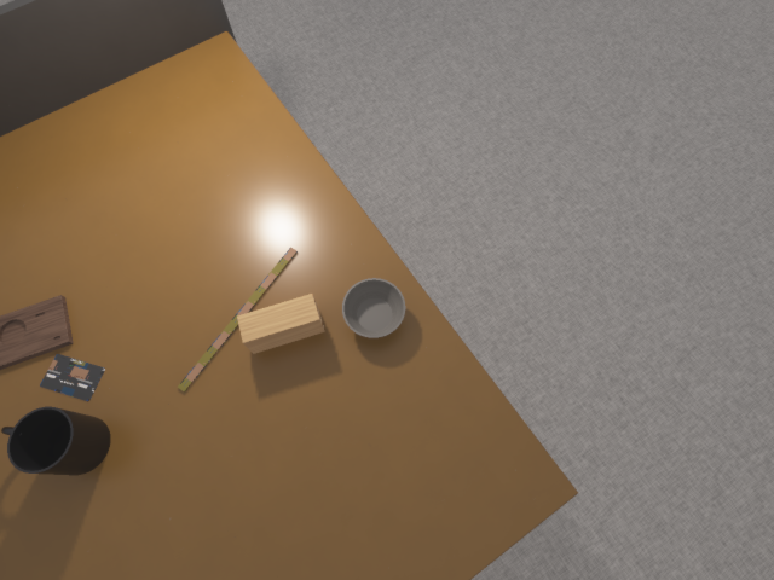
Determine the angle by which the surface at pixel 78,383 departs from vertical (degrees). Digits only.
90
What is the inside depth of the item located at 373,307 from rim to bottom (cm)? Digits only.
3.2
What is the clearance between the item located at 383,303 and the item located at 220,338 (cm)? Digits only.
12.8
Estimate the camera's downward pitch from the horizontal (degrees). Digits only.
68
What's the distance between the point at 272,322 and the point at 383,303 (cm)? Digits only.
18.0
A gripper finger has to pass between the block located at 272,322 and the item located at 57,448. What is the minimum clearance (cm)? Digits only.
23.4
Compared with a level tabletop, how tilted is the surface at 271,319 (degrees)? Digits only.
0
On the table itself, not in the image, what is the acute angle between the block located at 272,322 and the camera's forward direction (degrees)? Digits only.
74
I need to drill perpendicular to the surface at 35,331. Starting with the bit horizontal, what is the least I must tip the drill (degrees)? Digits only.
90
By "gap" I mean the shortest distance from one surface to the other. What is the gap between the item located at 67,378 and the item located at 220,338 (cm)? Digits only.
12.2
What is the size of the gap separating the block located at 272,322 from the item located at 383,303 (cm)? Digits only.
3.4
